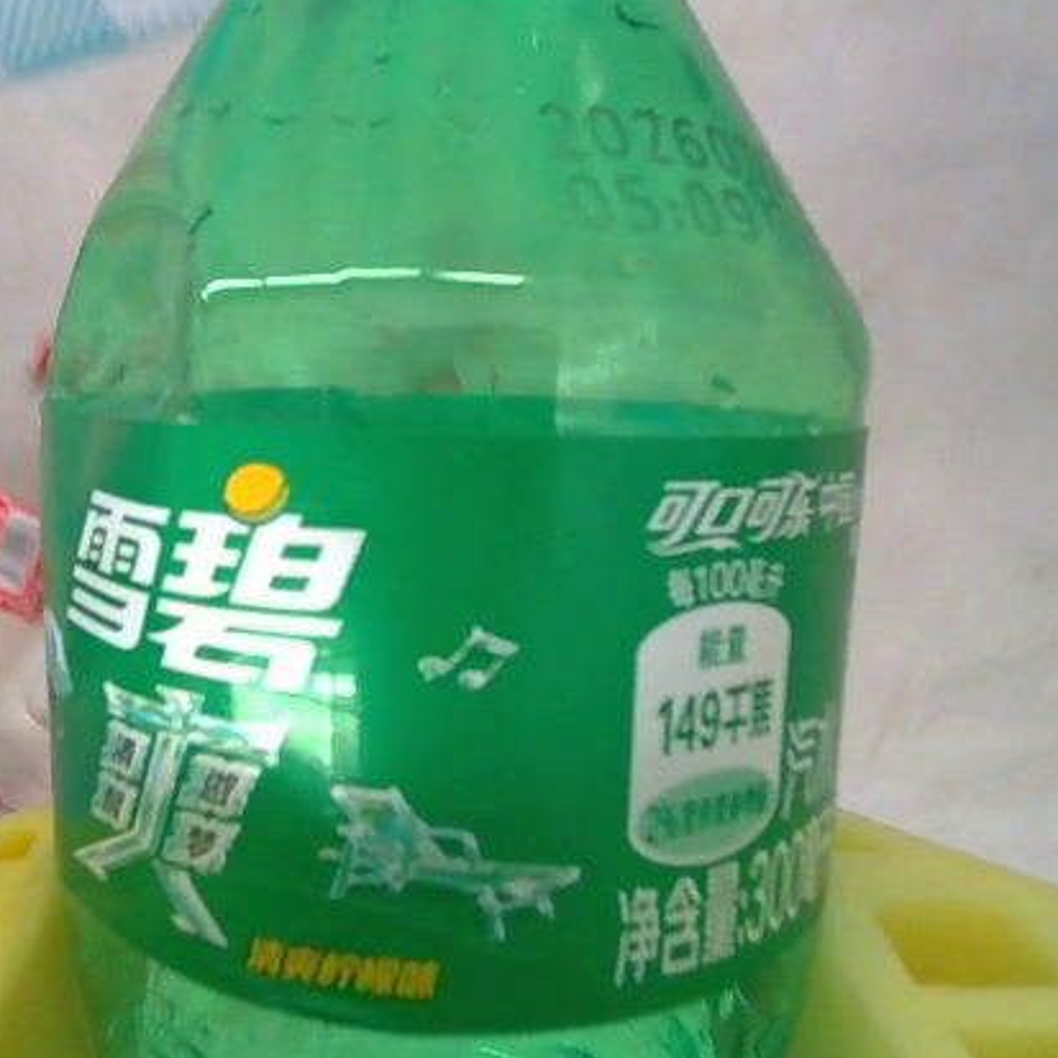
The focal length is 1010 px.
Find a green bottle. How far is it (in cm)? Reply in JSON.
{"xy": [459, 377], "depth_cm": 5.7}
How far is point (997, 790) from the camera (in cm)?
32.9
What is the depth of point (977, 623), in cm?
35.0
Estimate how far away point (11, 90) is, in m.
0.628
